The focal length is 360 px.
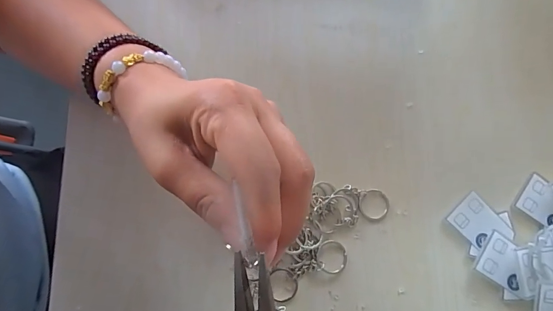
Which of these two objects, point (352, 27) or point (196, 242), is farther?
point (352, 27)

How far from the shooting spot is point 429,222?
28.9cm

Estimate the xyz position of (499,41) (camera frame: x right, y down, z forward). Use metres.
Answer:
(0.214, -0.109, 0.346)

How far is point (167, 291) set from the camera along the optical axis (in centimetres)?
26.8

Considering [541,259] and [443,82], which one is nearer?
[541,259]

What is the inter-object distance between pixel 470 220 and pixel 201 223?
8.42 inches

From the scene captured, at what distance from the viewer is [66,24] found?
0.785 ft

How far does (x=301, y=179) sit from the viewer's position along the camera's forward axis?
0.520 ft

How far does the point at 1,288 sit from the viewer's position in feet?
0.953

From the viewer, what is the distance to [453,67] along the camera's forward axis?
1.070 feet

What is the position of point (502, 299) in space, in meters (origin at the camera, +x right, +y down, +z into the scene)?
(0.174, 0.111, 0.277)

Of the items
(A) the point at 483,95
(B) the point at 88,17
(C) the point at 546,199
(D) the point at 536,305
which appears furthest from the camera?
(A) the point at 483,95

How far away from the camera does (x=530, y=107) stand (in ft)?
1.195

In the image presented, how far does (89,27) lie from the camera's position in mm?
237

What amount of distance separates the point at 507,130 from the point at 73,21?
1.202 feet

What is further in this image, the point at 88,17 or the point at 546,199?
the point at 546,199

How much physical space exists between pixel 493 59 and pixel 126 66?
32.2 cm

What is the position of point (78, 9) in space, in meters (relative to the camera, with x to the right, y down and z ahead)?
(-0.133, -0.098, 0.242)

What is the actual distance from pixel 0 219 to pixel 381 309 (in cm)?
31.6

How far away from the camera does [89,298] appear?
0.269 m

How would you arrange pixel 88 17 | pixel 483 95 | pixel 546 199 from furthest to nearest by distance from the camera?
pixel 483 95 > pixel 546 199 > pixel 88 17

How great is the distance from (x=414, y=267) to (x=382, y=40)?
7.72 inches

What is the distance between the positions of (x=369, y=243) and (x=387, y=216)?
0.085ft
